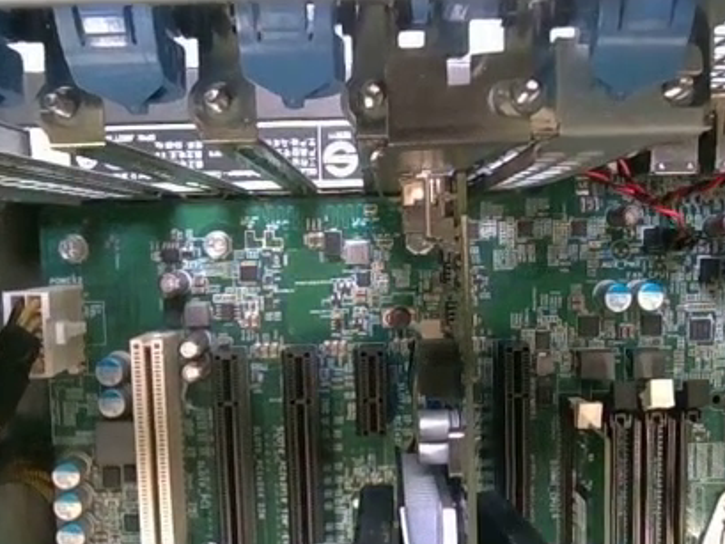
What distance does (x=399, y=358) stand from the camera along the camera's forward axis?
0.204 m

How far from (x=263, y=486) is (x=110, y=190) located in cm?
9.6

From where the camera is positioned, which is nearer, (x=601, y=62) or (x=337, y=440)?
(x=601, y=62)

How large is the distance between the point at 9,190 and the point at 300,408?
0.309 ft

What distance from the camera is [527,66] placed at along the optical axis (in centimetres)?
9.2

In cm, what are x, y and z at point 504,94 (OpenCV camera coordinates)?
(1.9, -2.3, 9.3)

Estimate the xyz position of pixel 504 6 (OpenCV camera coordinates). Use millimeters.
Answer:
(18, -33, 86)

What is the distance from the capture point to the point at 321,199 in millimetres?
203

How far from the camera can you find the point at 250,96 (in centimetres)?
9.2

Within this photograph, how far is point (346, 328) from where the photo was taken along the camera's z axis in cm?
20.5

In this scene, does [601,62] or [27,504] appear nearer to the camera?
[601,62]

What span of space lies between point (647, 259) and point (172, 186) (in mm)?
135

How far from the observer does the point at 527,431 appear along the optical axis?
0.659ft

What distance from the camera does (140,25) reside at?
0.256ft

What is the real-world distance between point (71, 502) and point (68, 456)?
1.4 cm

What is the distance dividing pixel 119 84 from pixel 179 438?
0.141 m

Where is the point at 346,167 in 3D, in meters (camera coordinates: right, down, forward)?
(-0.004, -0.029, 0.197)

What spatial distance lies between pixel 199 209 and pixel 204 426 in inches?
2.49

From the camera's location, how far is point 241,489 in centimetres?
20.3

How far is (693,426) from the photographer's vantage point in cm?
20.5

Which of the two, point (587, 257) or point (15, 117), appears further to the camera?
point (587, 257)
